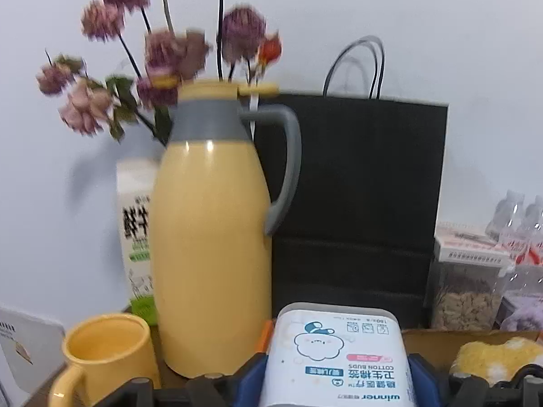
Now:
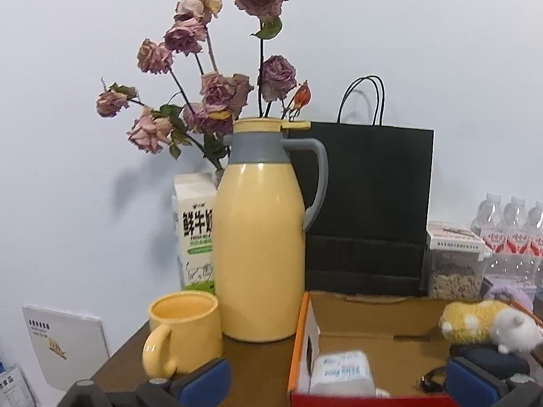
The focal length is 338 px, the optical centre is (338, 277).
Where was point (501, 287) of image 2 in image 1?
[526, 312]
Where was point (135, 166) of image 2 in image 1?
[91, 153]
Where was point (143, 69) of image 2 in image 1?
[88, 36]
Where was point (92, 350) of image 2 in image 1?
[56, 356]
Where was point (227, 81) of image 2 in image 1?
[176, 39]
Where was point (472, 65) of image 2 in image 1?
[492, 36]
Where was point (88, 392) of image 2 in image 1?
on the gripper
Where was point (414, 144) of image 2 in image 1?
[421, 123]
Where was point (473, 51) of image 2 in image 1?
[493, 21]
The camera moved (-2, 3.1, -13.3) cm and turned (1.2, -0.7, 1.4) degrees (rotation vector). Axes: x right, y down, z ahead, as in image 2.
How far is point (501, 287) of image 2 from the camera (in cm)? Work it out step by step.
In image 1: (526, 312)
Lens distortion: too large to triangulate
Estimated depth ≈ 52.6 cm
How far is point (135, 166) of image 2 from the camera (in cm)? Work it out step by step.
In image 1: (91, 153)
Lens distortion: too large to triangulate
Estimated depth ≈ 65.7 cm
